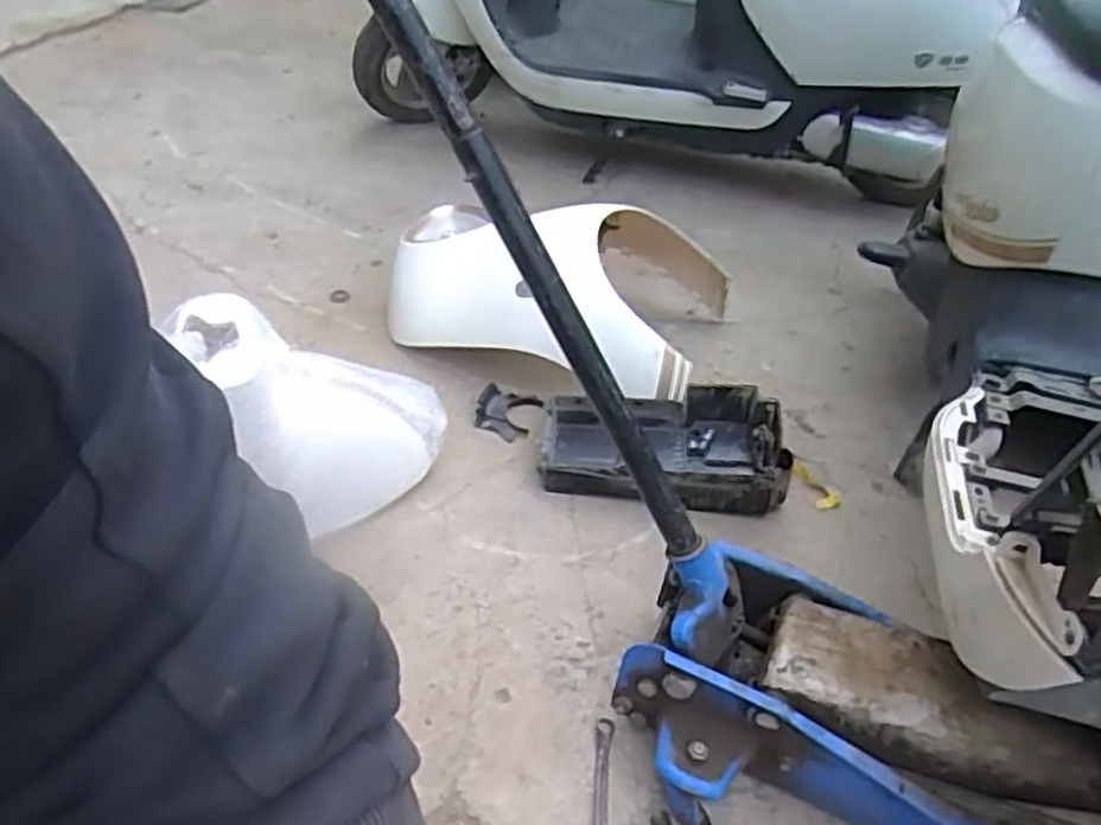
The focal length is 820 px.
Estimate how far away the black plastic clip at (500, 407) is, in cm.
131.6
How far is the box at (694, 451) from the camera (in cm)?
123.5
